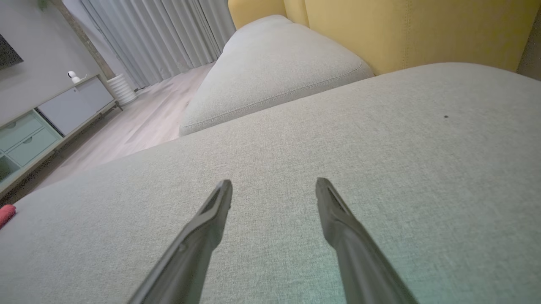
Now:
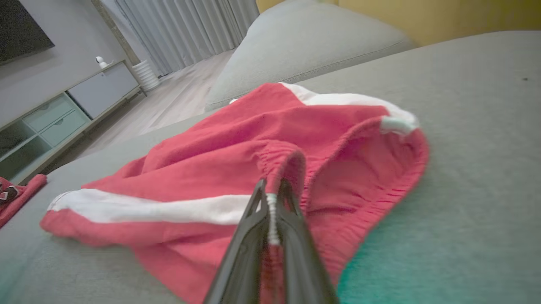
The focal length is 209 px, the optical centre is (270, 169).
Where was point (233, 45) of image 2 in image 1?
[211, 59]
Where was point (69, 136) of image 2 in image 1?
[38, 154]
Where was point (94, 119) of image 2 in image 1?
[65, 136]
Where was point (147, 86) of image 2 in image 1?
[123, 100]
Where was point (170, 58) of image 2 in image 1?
[146, 71]
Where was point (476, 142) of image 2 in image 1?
[395, 178]
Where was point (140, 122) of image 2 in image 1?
[115, 138]
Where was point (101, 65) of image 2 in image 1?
[74, 80]
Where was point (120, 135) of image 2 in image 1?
[94, 152]
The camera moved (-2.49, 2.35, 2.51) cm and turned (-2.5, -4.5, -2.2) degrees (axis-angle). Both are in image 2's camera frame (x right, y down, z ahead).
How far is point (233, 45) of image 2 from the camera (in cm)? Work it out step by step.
Same point in image 1: (211, 59)
Lens distortion: small
Without the rotation = (211, 59) rotated by (2.5, 4.5, 2.2) degrees = (232, 47)
Disparity in y = 47 - 45 = 2 px, too small to triangulate
Depth by eye ≈ 327.4 cm
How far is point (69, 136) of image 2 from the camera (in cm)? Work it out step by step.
Same point in image 1: (38, 154)
Lens distortion: too large to triangulate
Depth by eye ≈ 177.3 cm
